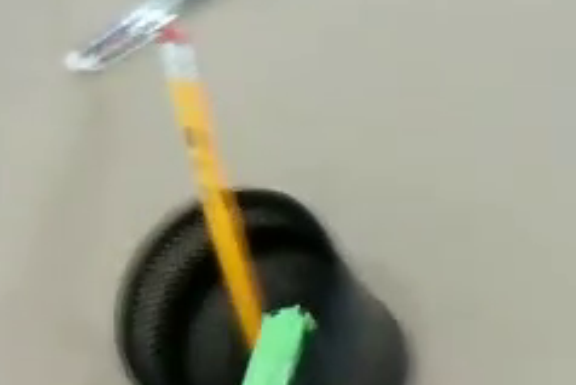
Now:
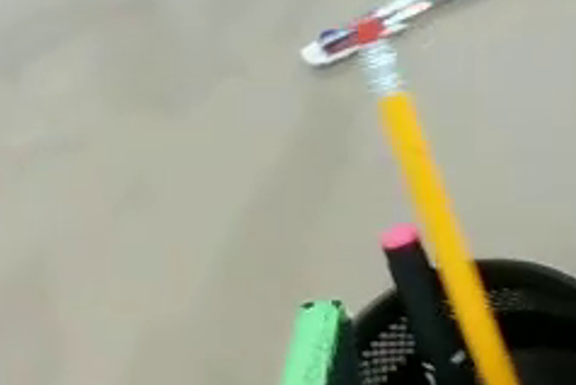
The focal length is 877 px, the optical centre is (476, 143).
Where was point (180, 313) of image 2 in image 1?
[6, 287]
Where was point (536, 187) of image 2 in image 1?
[268, 147]
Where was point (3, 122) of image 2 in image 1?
out of view
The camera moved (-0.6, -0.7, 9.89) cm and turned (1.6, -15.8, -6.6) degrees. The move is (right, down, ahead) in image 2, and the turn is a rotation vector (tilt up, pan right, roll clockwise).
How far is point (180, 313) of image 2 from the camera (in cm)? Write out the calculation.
In image 1: (6, 287)
Lens distortion: too large to triangulate
Depth ~ 34.2 cm
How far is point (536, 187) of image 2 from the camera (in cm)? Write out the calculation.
In image 1: (268, 147)
Lens distortion: small
Without the rotation = (268, 147) rotated by (-1.6, 15.8, 6.6) degrees = (513, 162)
Disparity in y = 162 - 187 = -25 px
Pixels from centre = 162 - 143 = 19 px
Depth = (focal length * move down - pixels from centre * move ahead) / disparity = (877 * (-0.7) - 19 * 9.89) / (-25) = (-613.9 - 187.91) / (-25) = -801.81 / (-25) = 32.1 cm
